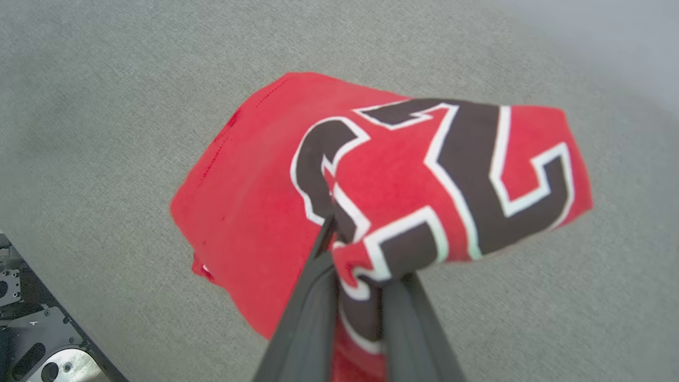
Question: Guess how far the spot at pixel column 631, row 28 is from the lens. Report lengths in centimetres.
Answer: 37.4cm

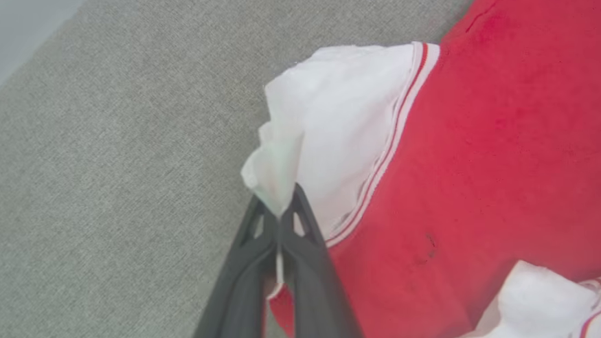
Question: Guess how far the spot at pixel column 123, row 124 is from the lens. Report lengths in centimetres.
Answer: 22.6cm

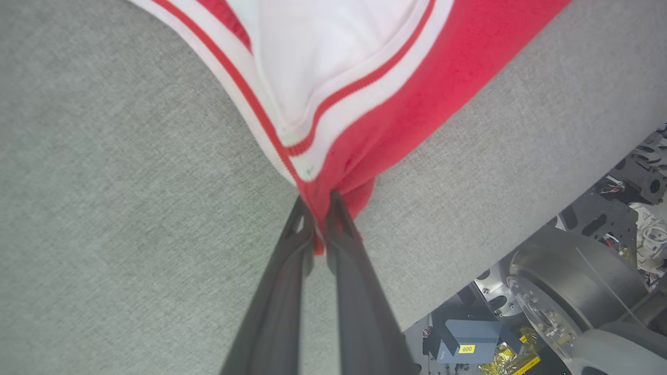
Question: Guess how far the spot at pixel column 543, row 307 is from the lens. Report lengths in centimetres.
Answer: 35.9cm

